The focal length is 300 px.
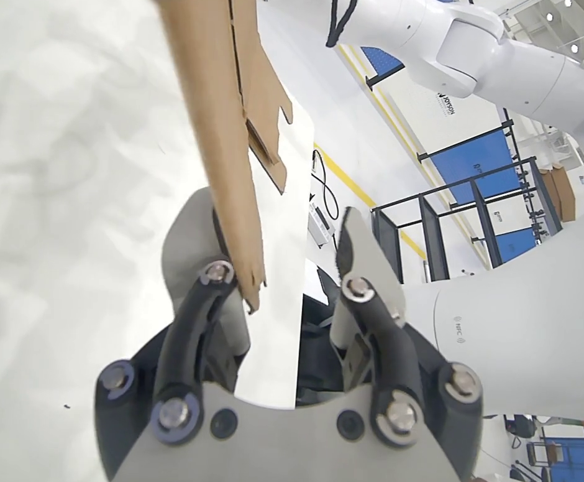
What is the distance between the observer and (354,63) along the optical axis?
290.7cm

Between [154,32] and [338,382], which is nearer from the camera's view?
[154,32]

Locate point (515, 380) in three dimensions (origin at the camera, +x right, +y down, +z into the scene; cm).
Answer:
(29.1, 18.2, 38.8)

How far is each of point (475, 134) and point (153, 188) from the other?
13.415 feet

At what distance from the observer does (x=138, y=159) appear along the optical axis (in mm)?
317

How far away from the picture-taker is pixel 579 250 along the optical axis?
334 millimetres

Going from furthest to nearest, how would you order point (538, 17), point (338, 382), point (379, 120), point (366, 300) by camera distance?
point (538, 17) > point (379, 120) > point (338, 382) > point (366, 300)

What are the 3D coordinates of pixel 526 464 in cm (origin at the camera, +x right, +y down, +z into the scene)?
(310.2, 296.3, 387.4)

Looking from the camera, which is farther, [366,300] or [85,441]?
[85,441]

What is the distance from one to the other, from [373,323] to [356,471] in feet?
0.11

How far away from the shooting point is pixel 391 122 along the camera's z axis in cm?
337.2

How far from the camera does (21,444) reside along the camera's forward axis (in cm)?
19.8

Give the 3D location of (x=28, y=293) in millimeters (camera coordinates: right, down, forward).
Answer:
(-202, 41, 221)

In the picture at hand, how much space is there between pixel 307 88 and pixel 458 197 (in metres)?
2.51

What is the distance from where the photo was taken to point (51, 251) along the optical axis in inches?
9.37

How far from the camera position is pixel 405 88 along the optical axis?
3.18m

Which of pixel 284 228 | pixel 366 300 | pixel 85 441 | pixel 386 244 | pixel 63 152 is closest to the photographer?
pixel 366 300

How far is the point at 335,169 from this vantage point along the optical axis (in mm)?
2053

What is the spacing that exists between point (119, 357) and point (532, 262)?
50.7 cm

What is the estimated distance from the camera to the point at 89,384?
0.24 m

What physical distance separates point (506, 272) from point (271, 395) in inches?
14.97

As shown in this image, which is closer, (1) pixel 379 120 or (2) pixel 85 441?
(2) pixel 85 441

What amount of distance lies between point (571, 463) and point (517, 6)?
614.3 centimetres
